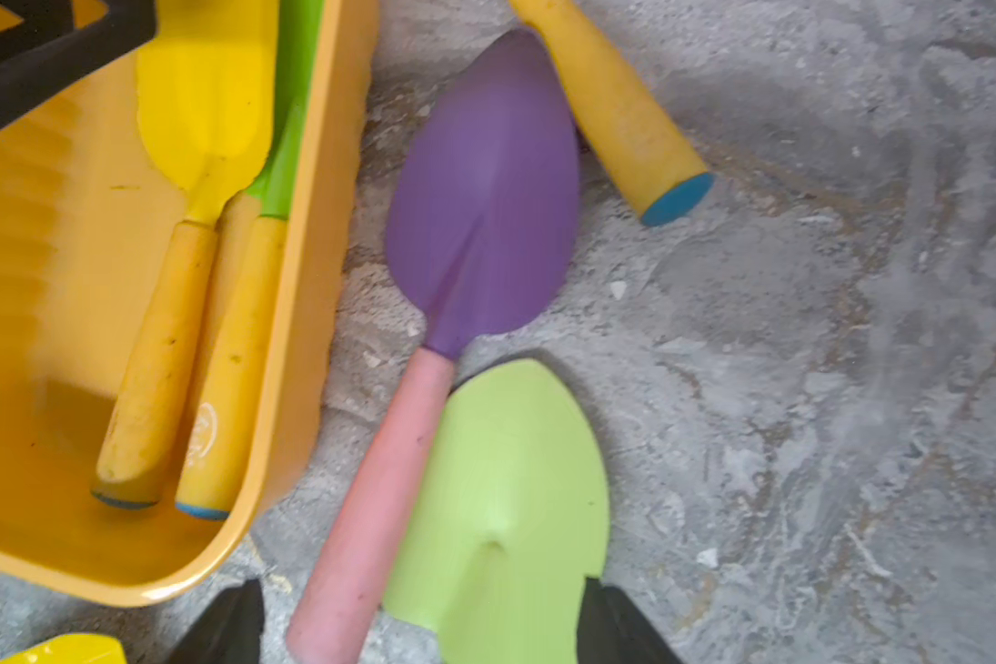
sideways + vertical offset from gripper axis to the purple shovel @ 486,185
In centimetres, please. Leave out the unit. Positive means right and up. (+2.0, +1.4)
Lateral offset, tool tip to the light-green shovel @ 500,518? In centimetres, please. Leave out the unit. Positive means right. +2.5
How far does the TCP still need to travel forward to reach the level of the purple shovel @ 486,185? In centimetres, please. Leave out the unit. 15.2
